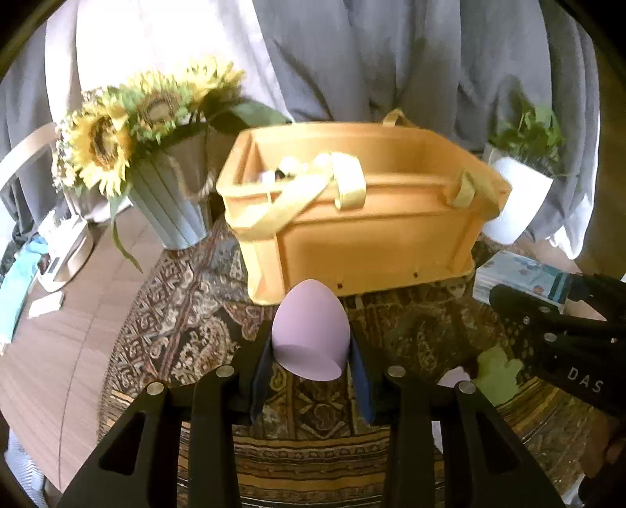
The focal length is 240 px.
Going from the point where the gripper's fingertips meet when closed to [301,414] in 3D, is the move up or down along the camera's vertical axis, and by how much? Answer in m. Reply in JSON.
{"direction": "down", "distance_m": 0.096}

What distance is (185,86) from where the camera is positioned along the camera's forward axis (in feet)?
0.528

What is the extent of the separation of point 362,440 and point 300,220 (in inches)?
7.58

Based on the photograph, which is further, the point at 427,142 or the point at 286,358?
the point at 427,142

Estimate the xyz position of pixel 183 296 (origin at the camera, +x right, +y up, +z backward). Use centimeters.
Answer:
(-16.1, -3.9, -27.2)

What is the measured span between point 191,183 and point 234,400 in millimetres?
279

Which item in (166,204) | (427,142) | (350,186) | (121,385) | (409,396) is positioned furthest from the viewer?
(427,142)

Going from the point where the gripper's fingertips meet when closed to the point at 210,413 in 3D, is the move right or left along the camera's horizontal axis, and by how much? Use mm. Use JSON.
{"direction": "left", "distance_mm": 28}

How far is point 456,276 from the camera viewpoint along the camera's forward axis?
27.0cm

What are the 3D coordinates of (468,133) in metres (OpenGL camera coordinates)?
(0.344, 0.289, -0.383)

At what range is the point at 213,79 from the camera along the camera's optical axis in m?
0.209

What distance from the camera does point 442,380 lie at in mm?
168

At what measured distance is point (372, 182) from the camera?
0.164 metres

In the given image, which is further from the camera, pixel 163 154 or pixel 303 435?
pixel 163 154

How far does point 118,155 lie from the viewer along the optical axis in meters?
0.148

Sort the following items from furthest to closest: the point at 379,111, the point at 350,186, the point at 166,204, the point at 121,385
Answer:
the point at 379,111
the point at 166,204
the point at 121,385
the point at 350,186

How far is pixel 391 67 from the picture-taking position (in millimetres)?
281

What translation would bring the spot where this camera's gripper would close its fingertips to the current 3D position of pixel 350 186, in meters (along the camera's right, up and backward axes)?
(0.028, 0.090, -0.028)

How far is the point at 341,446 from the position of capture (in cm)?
15.9

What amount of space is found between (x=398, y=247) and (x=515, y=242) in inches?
12.29

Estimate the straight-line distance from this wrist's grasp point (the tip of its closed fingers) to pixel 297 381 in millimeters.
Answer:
104

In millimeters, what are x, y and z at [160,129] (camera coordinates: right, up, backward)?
(-131, 119, -156)

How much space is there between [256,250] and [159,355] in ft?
0.537

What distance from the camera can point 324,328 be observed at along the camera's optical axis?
10.0 centimetres

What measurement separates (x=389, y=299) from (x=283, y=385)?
150 millimetres

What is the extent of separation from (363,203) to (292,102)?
13.95 inches

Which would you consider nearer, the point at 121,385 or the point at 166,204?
the point at 121,385
